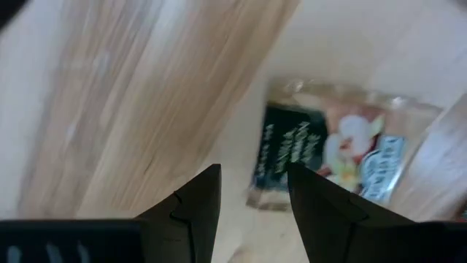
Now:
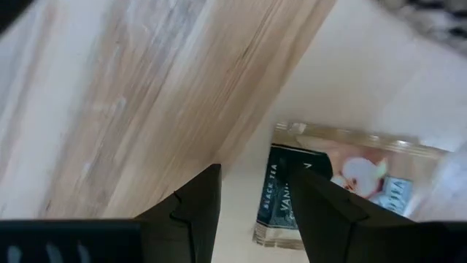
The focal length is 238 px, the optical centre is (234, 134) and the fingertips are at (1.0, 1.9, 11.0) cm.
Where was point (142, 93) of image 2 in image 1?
[127, 46]
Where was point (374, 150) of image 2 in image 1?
[370, 107]
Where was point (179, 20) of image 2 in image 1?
out of view
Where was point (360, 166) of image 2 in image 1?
[355, 125]
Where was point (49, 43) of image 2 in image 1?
out of view
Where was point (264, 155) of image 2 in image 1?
[259, 112]
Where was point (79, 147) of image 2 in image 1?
[61, 110]
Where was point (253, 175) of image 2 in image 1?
[248, 133]
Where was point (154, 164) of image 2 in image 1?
[142, 127]
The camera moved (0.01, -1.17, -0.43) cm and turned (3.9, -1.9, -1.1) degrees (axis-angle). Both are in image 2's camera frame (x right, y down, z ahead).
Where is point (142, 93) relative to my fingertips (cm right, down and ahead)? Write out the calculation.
In image 1: (127, 46)
Lens distortion: small
Without the rotation = (127, 46) rotated by (-3.9, 1.9, 1.1) degrees = (140, 63)
Disparity in y = 63 − 93 = -30 px
Pixels from centre = 63 − 134 = -71 px
Depth = (focal length × move down − pixels from centre × move ahead) / disparity = (238 × (-1.17) − (-71) × (-0.43)) / (-30) = (-278.46 − 30.53) / (-30) = -308.99 / (-30) = 10.3 cm
Right of the camera = (x − centre x) × depth / focal length = (142 − 234) × 10.3 / 238 = -4.0 cm
Down from the camera = (y − centre y) × depth / focal length = (93 − 134) × 10.3 / 238 = -1.8 cm
Offset = (right, down, depth) − fingertips = (-4.0, -1.8, 10.3) − (1.0, 1.9, 11.0) = (-5.0, -3.7, -0.7) cm
Between the fingers? no
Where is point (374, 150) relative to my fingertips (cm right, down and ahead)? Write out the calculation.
In image 1: (370, 107)
Lens distortion: small
Without the rotation = (370, 107) rotated by (-3.9, 1.9, 1.1) degrees = (380, 126)
Disparity in y = 126 − 150 = -24 px
Pixels from centre = 126 − 134 = -8 px
Depth = (focal length × move down − pixels from centre × move ahead) / disparity = (238 × (-1.17) − (-8) × (-0.43)) / (-24) = (-278.46 − 3.44) / (-24) = -281.9 / (-24) = 11.7 cm
Right of the camera = (x − centre x) × depth / focal length = (374 − 234) × 11.7 / 238 = 6.9 cm
Down from the camera = (y − centre y) × depth / focal length = (150 − 134) × 11.7 / 238 = 0.8 cm
Offset = (right, down, depth) − fingertips = (6.9, 0.8, 11.7) − (1.0, 1.9, 11.0) = (5.9, -1.1, 0.7) cm
Between the fingers? no
